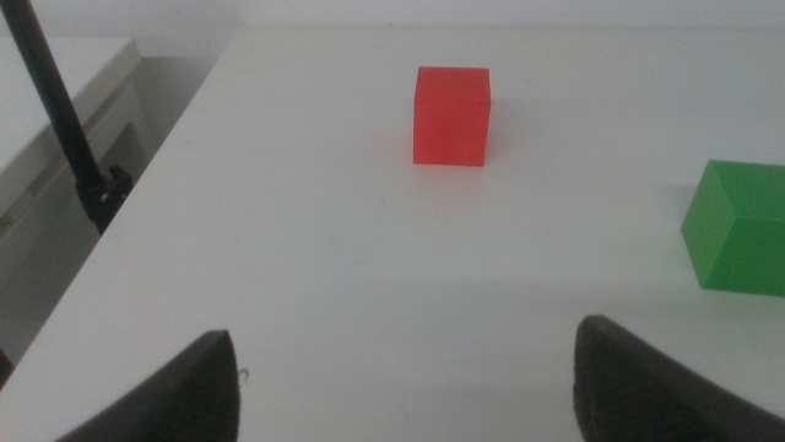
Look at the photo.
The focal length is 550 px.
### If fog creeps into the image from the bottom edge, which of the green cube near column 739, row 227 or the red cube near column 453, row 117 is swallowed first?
The green cube.

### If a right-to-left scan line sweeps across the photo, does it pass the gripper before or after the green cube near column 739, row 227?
After.

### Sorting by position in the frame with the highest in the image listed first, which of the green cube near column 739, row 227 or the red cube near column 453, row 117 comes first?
The red cube.

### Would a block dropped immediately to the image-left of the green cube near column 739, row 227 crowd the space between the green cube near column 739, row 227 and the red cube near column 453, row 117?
Yes.

